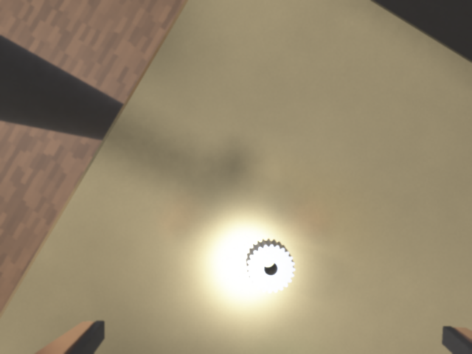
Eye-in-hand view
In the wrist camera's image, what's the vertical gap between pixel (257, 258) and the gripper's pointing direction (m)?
0.003 m up

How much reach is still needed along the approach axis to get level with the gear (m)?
0.057 m

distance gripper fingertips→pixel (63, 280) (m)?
0.111 m

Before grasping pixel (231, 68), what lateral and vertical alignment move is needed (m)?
0.012 m to the left, then 0.085 m up

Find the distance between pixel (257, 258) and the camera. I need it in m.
0.146 m

